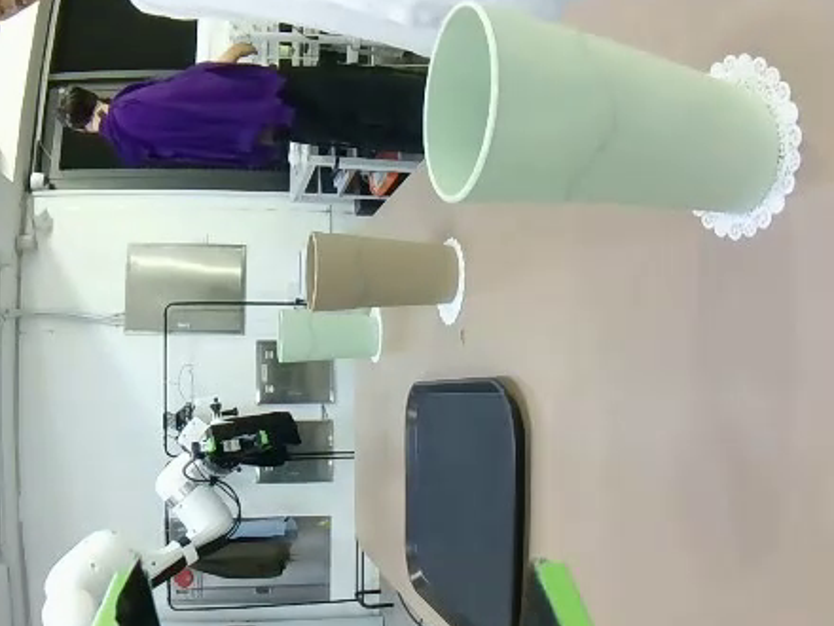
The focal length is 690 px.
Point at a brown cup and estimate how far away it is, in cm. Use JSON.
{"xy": [353, 274], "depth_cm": 70.1}
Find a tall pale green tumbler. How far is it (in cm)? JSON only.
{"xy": [543, 112], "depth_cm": 23.1}
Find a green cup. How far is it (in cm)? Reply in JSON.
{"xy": [311, 336], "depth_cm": 107.3}
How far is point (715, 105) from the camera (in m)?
0.25
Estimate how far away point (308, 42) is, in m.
2.99
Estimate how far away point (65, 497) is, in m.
4.29
